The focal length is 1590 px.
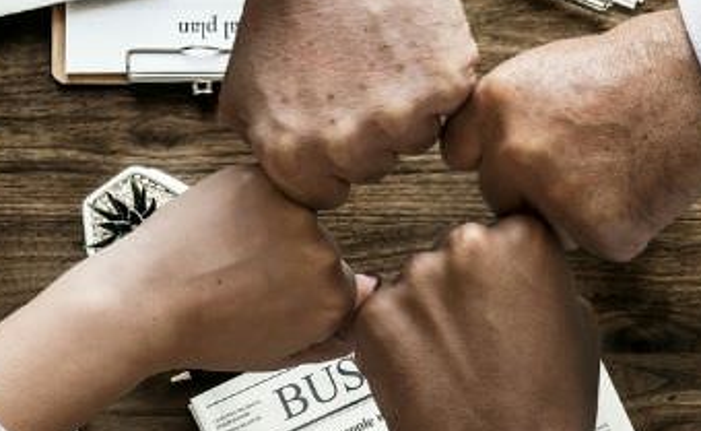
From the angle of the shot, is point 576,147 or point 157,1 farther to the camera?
point 157,1

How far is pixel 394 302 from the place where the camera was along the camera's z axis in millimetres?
1102

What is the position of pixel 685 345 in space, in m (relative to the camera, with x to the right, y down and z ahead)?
(0.26, 0.10, 1.24)

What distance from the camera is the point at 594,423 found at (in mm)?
1109

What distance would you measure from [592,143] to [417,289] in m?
0.16

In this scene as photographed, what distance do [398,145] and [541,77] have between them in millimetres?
111

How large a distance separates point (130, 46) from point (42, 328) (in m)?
0.28

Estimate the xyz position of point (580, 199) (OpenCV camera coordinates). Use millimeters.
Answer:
(157, -11, 1084)

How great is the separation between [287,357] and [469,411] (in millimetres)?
173

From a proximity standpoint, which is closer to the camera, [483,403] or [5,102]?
[483,403]

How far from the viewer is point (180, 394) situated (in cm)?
128

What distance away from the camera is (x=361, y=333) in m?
1.12

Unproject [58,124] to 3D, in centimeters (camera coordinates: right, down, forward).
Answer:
(-23, -7, 129)

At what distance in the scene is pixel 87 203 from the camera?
1272mm

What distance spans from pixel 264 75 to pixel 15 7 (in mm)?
274

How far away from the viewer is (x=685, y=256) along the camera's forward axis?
1.24 metres

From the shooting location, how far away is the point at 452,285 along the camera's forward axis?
1087mm

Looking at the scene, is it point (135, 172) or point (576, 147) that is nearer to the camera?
point (576, 147)

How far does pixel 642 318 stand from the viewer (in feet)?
4.09

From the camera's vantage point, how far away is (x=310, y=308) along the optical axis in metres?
1.12

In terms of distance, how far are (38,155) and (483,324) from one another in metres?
0.42
